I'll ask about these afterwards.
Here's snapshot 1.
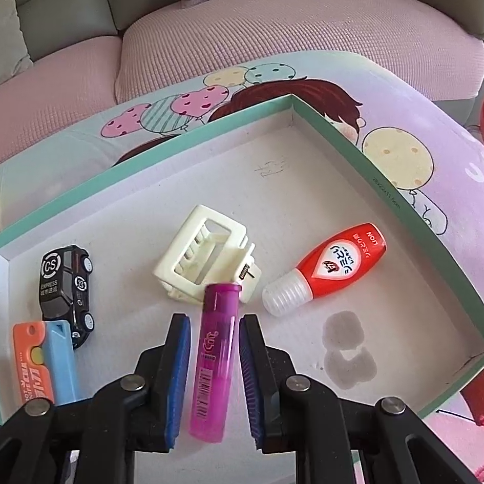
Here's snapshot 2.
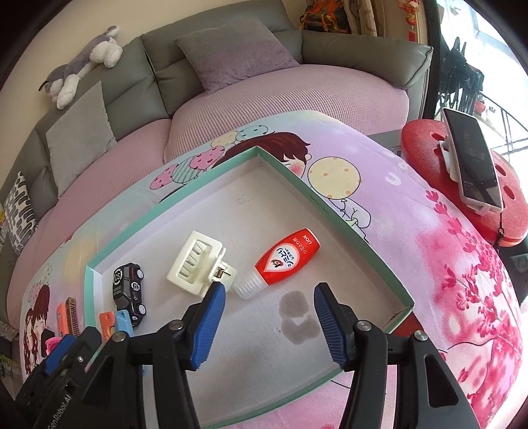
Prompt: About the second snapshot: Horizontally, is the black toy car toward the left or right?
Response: Left.

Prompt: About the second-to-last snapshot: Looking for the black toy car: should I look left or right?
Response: Left.

